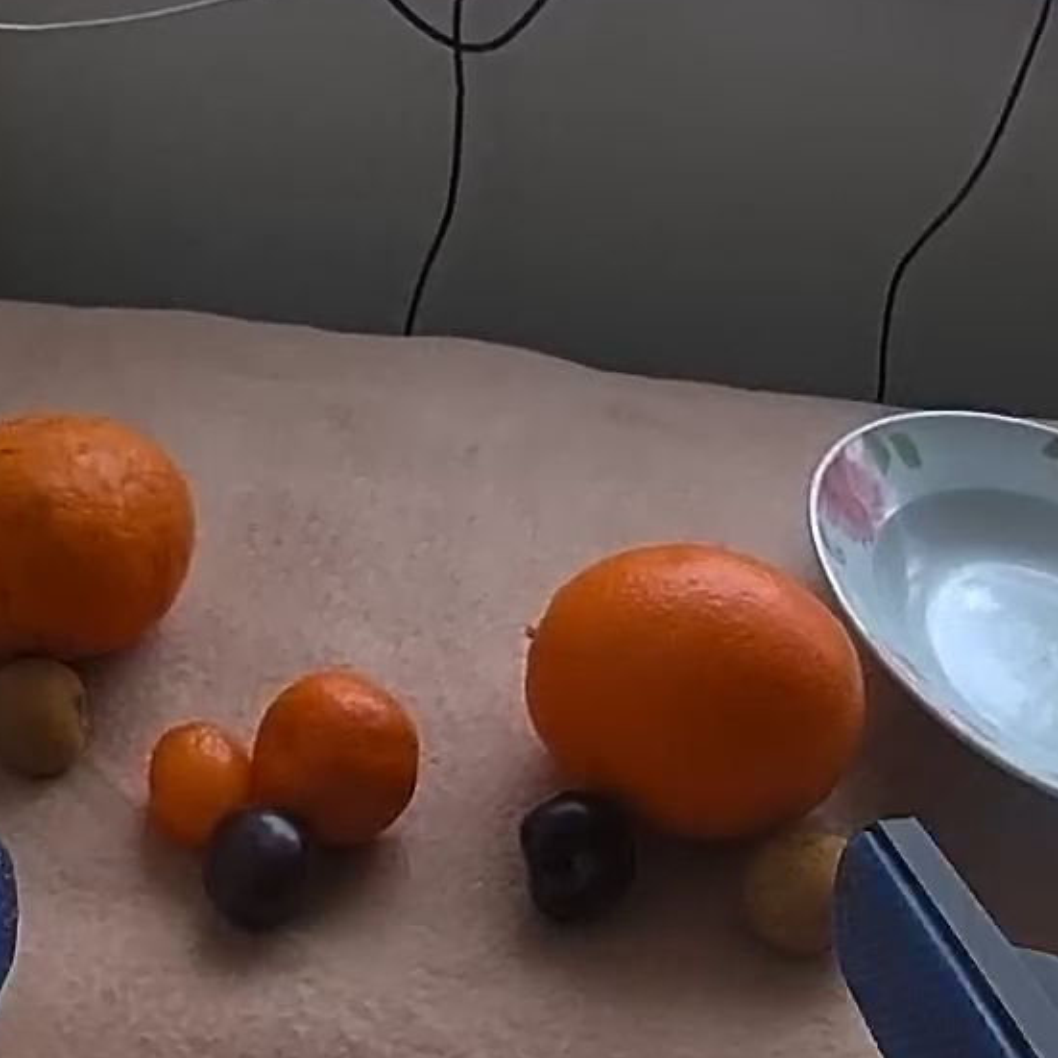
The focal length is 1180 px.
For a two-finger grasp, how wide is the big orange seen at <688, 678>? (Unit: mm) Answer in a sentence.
Width-wise, the big orange seen at <688, 678> comes in at 74 millimeters.
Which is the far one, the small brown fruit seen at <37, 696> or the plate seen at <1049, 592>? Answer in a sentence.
Of the small brown fruit seen at <37, 696> and the plate seen at <1049, 592>, the one sitting further away is the plate.
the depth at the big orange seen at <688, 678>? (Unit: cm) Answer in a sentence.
The big orange seen at <688, 678> lies at roughly 23.4 centimeters from the camera.
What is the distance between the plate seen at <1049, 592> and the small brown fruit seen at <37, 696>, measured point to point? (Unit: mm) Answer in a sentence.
The distance from the plate seen at <1049, 592> to the small brown fruit seen at <37, 696> is 300 millimeters.
